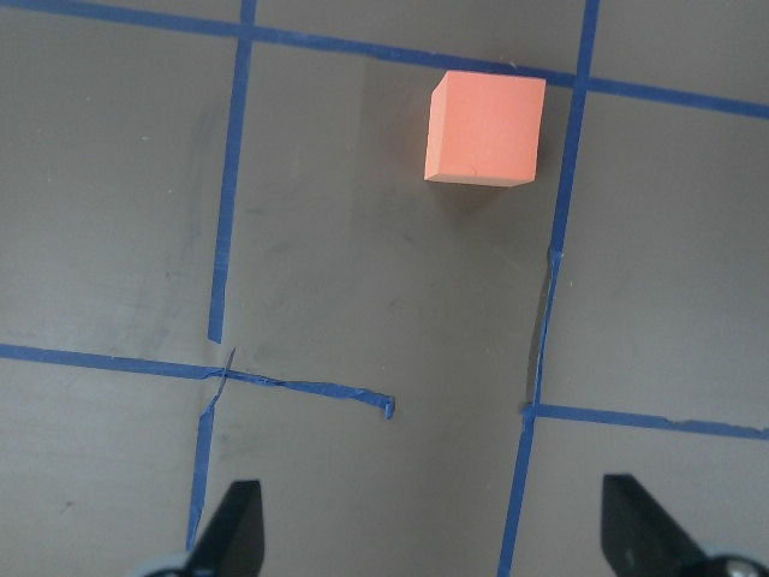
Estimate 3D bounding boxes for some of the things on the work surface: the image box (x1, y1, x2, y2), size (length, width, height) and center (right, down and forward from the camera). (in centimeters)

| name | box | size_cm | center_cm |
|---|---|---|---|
| orange cube | [424, 71, 546, 186] | [6.4, 6.4, 5.8] | [6.1, -10.0, 36.7] |

